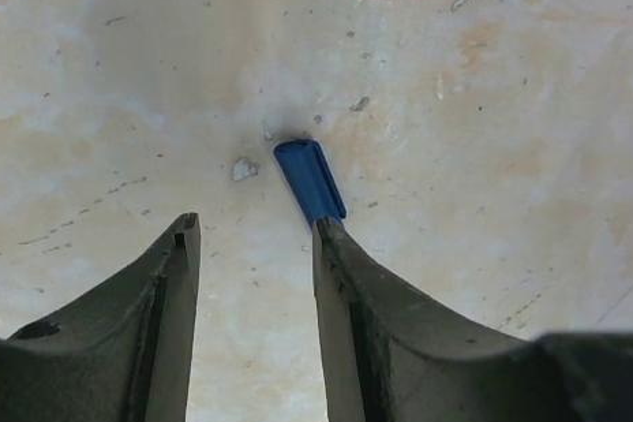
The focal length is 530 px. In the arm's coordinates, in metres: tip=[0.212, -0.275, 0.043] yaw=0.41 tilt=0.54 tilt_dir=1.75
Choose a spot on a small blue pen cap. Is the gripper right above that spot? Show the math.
Small blue pen cap: at (310, 180)
Where the gripper would land: (245, 184)
Error right in the picture ≈ 0.020 m
Error up in the picture ≈ 0.003 m
Picture right, in the arm's axes = (cos(yaw), sin(yaw)) = (cos(0.41), sin(0.41)) = (0.917, 0.399)
Picture up, in the arm's axes = (-sin(yaw), cos(yaw)) = (-0.399, 0.917)
Move = error right × picture right + error up × picture up = 0.020 × (0.917, 0.399) + 0.003 × (-0.399, 0.917) = (0.017, 0.011) m
Target = tip + move = (0.212, -0.275) + (0.017, 0.011) = (0.229, -0.264) m
Distance to move = √(0.017² + 0.011²) = 0.02025 m
Lined up (within 0.02 m)? 0.02025 ≥ 0.02, so no
